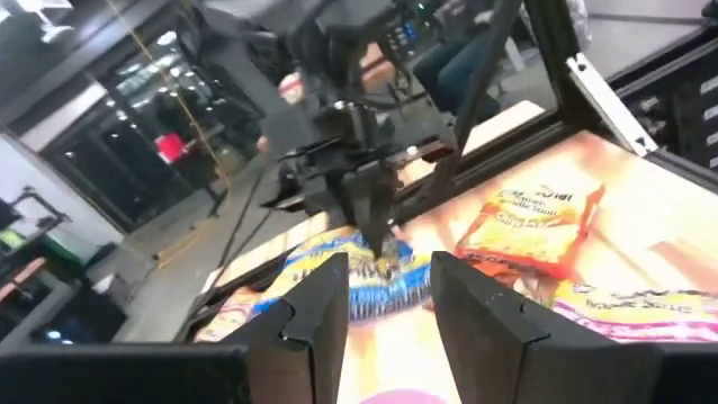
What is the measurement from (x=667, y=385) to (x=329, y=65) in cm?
29.7

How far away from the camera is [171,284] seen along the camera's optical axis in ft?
11.228

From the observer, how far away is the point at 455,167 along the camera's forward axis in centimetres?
54.3

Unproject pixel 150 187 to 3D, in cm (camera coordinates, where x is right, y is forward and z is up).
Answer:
(-255.8, 445.6, 17.8)

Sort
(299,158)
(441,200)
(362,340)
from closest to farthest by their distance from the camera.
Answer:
1. (299,158)
2. (362,340)
3. (441,200)

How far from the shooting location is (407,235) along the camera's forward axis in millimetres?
551

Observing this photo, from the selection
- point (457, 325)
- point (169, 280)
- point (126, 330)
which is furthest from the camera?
point (169, 280)

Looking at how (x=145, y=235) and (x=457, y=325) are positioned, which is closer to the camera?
(x=457, y=325)

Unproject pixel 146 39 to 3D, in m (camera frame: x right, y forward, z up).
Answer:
(-2.219, 3.802, 1.695)

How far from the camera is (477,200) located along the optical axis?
52.6cm

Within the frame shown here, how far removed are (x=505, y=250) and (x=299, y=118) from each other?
0.260 metres

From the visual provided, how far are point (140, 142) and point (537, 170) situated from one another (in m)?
4.698

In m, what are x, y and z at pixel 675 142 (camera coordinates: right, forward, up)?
(0.465, 0.526, 0.087)

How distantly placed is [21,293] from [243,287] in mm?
3660

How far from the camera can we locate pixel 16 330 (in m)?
2.925

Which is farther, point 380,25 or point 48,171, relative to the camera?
point 48,171

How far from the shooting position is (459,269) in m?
0.091

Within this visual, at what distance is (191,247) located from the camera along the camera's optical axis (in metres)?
3.975

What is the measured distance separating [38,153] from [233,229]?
100.77 inches

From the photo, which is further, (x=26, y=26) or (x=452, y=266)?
(x=26, y=26)

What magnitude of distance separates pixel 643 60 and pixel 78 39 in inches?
190.16

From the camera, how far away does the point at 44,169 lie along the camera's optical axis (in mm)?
4158

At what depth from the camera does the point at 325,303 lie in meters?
0.072
